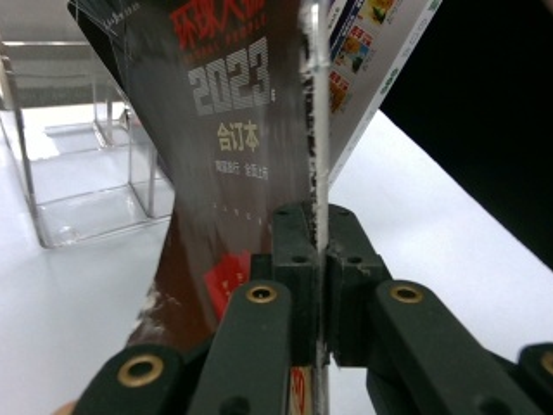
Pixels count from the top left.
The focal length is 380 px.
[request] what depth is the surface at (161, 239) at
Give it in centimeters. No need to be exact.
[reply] approximately 31 centimeters
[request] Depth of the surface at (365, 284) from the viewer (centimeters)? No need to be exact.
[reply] approximately 8 centimeters
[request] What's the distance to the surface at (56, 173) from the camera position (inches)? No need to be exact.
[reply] approximately 13 inches
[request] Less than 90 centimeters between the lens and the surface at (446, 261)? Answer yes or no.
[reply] yes
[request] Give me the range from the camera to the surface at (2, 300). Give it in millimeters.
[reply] approximately 245 millimeters
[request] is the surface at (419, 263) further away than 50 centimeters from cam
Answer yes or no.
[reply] no
